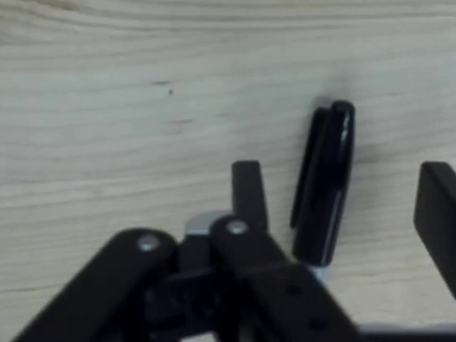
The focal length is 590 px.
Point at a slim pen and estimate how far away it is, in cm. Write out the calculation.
Pixel: (330, 186)
Endpoints: (299, 177), (348, 187)
Apparent span = √((348 − 299)² + (187 − 177)²) = 50 px
Actual span ≈ 1.5 cm
Distance = focal length × actual span ÷ apparent span = 590 × 1.5 ÷ 50 = 17.7 cm
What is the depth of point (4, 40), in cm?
16.8
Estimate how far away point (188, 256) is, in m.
0.12
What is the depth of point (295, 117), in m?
0.18
